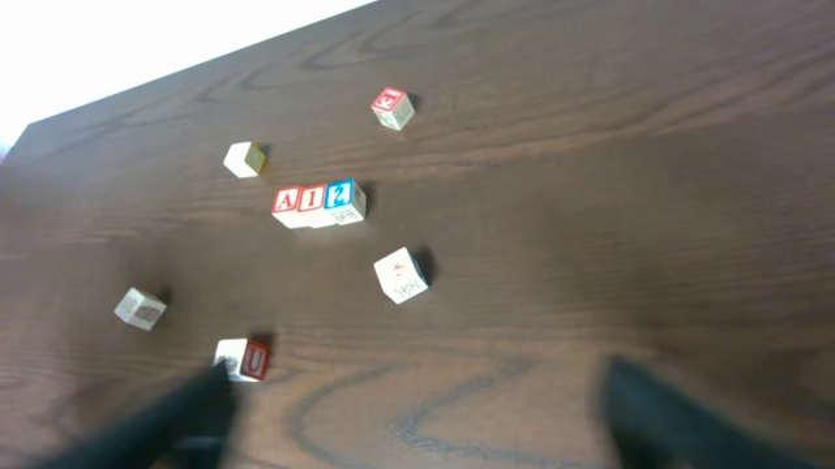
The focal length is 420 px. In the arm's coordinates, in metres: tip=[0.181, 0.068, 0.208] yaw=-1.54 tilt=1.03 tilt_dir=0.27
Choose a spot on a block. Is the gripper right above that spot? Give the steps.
Block: at (140, 308)
Going straight down, the gripper lands at: (541, 458)
Offset right in the image ~ -0.375 m
Offset up in the image ~ 0.140 m
Image right, in the arm's axes = (cos(yaw), sin(yaw)) = (cos(-1.54), sin(-1.54)) = (0.031, -1.000)
Image up, in the arm's axes = (-sin(yaw), cos(yaw)) = (1.000, 0.031)
Move = offset right * image right + offset up * image up = -0.375 * (0.031, -1.000) + 0.140 * (1.000, 0.031) = (0.128, 0.379) m
New position = tip + move = (0.181, 0.068) + (0.128, 0.379) = (0.309, 0.447) m
Length of the move = sqrt(0.128**2 + 0.379**2) = 0.400 m
Lined up (within 0.02 m)? 0.400 >= 0.02, so no
